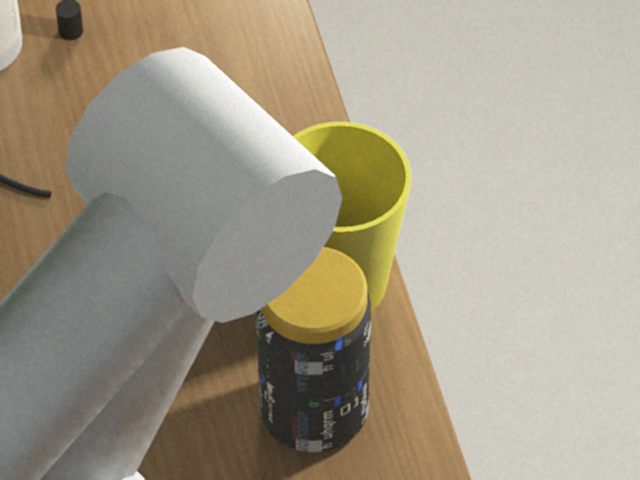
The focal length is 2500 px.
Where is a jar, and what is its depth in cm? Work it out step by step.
Pixel: (316, 356)
Endpoints: (257, 349), (369, 349)
Span in pixels = 369 - 257 = 112 px
Actual span ~ 6.7 cm
Depth = focal length * actual span / span in pixels = 2500 * 6.7 / 112 = 149.6 cm
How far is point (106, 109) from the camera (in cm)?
119.9
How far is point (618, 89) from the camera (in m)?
2.62
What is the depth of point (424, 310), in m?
2.45
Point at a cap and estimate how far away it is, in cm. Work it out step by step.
Pixel: (69, 19)
Endpoints: (57, 21), (81, 18)
Span in pixels = sqrt((81 - 57)**2 + (21 - 18)**2) = 24 px
Actual span ~ 1.7 cm
Depth = focal length * actual span / span in pixels = 2500 * 1.7 / 24 = 177.1 cm
